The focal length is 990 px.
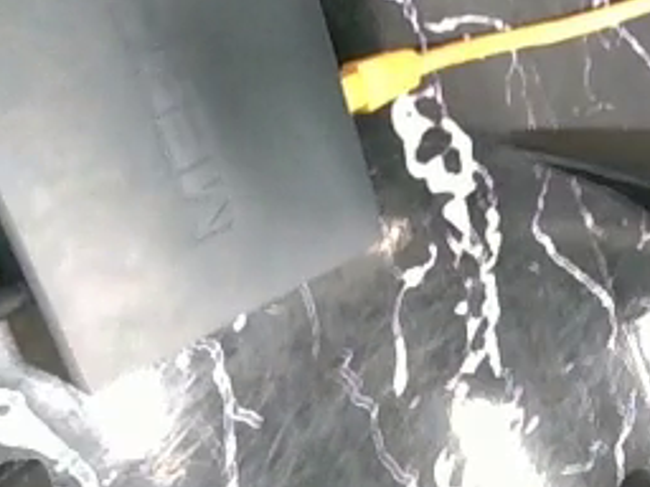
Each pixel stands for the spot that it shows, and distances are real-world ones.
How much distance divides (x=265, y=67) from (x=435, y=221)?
0.096m

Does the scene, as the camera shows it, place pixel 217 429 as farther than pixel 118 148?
Yes

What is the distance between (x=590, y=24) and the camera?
360mm

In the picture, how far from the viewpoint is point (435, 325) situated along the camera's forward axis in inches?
13.29

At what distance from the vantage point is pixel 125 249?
244 mm

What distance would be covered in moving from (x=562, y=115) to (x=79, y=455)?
20.6 centimetres

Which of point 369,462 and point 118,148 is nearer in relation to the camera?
point 118,148

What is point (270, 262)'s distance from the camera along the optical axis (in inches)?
10.54

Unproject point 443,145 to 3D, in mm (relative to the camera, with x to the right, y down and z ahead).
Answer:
(39, -31, 330)

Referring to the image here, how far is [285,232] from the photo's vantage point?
27.0 centimetres

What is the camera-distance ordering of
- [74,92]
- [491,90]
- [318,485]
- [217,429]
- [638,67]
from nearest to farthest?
1. [74,92]
2. [217,429]
3. [318,485]
4. [491,90]
5. [638,67]

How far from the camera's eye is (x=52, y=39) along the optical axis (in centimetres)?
22.9

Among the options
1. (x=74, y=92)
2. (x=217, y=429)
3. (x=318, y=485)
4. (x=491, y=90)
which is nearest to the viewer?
(x=74, y=92)

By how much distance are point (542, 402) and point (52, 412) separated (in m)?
0.191

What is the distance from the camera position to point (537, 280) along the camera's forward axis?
363mm

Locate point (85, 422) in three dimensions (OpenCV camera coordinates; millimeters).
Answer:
(-66, 49, 269)

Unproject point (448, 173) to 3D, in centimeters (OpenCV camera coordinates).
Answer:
(4.1, -2.3, 33.3)

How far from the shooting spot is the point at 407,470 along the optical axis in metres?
0.337

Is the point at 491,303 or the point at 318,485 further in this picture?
the point at 491,303

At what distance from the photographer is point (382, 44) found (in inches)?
12.32

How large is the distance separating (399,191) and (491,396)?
0.087 meters

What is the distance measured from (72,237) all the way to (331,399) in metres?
0.113

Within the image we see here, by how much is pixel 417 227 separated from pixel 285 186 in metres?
0.074
